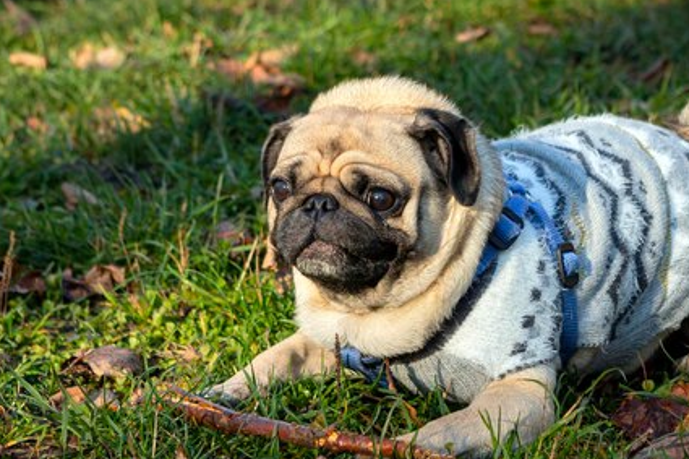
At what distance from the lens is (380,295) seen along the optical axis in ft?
12.6

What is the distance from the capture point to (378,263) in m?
3.74

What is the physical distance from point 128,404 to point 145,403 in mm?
109

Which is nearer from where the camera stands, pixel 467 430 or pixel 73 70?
pixel 467 430

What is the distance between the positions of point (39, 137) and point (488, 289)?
3.02 metres

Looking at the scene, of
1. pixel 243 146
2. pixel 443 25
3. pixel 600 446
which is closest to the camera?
pixel 600 446

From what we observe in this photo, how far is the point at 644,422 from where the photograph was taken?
12.6 ft

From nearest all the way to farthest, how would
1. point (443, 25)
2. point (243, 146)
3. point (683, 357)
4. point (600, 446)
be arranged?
point (600, 446)
point (683, 357)
point (243, 146)
point (443, 25)

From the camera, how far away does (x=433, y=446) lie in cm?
353

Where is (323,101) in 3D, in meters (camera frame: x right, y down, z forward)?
(-0.07, -0.43, 4.05)

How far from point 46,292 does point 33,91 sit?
6.32 ft

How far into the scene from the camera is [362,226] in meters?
3.68

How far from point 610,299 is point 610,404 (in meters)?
0.38

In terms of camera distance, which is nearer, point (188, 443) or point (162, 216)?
point (188, 443)

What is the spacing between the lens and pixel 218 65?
6605mm

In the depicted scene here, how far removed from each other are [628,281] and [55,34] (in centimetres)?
429

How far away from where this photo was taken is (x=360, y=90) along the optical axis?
4.03 metres

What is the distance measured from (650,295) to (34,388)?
81.7 inches

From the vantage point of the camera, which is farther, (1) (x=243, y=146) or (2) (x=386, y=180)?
(1) (x=243, y=146)

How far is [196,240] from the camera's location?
4.96m

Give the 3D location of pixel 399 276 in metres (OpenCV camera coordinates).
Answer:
(0.17, 0.15, 3.81)

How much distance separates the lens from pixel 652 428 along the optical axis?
378cm

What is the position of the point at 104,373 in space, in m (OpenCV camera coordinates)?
(-0.83, 0.50, 4.21)
